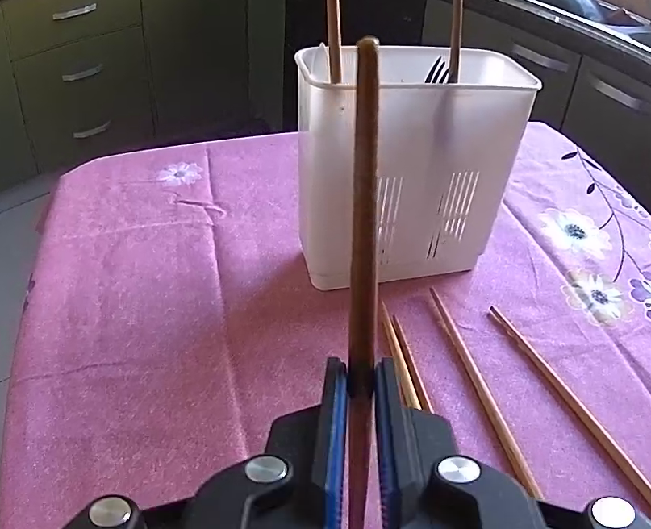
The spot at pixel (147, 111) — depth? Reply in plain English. The spot at pixel (147, 111) has a depth from the camera of 169.8 centimetres.
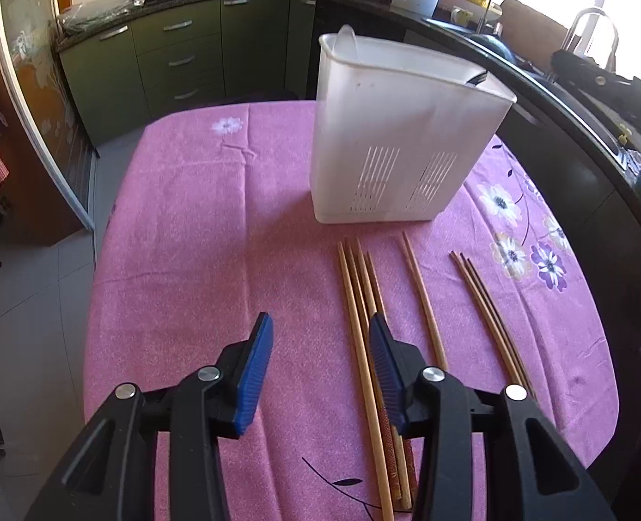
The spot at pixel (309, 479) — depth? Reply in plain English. The spot at pixel (309, 479) has a depth from the camera of 15.6 centimetres.
